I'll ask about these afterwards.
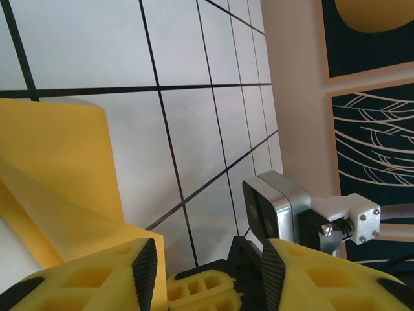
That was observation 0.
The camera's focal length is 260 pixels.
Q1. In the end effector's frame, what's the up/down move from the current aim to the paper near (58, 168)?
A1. up: 0.9 cm

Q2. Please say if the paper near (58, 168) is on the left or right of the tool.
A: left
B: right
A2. A

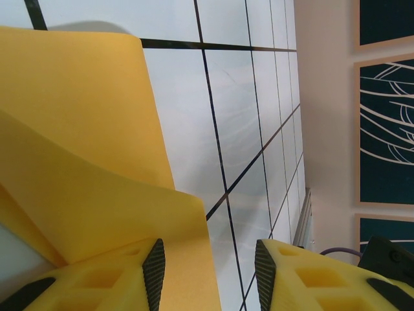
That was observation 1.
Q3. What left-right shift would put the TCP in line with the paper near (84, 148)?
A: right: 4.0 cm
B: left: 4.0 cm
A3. B

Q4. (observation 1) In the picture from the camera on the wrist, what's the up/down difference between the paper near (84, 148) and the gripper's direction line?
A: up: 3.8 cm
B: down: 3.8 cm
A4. A

